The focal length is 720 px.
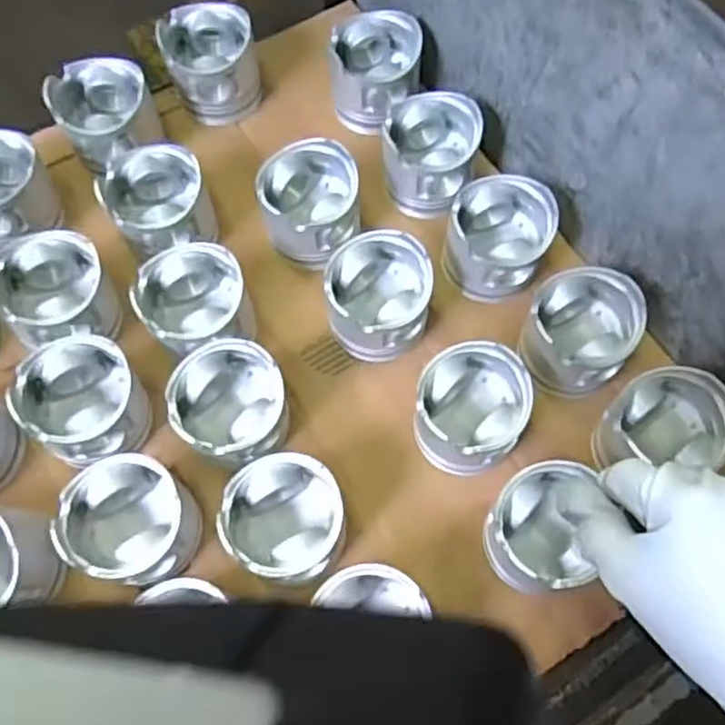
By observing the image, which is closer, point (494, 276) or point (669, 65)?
point (669, 65)

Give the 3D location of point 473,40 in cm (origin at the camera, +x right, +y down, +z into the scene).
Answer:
(10.6, -30.6, 67.8)

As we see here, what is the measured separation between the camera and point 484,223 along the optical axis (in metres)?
0.68

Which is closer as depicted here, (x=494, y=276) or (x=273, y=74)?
(x=494, y=276)

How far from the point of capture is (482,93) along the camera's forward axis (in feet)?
2.31

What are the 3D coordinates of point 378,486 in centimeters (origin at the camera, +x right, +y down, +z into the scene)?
(1.4, 11.0, 63.4)

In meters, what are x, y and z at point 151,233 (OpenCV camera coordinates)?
(-0.192, -0.117, 0.658)

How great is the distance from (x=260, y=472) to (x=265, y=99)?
0.44 metres

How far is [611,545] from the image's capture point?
0.34 m

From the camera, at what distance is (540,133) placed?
25.96 inches

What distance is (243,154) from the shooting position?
2.441ft

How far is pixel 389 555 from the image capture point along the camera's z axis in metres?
0.61

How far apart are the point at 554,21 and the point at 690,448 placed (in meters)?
0.36

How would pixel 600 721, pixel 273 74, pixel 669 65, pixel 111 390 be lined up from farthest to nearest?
pixel 273 74 > pixel 111 390 > pixel 669 65 > pixel 600 721

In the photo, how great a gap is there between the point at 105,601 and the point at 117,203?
364 mm

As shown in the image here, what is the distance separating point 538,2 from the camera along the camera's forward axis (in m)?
0.57

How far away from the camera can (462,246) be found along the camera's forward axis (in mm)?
624

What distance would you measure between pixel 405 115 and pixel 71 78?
331 mm

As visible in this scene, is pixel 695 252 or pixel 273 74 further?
pixel 273 74

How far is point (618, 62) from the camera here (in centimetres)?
53.5

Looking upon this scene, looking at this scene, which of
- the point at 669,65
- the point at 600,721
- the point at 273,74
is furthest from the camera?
the point at 273,74

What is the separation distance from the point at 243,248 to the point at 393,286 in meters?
0.15

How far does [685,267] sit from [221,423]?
0.41m
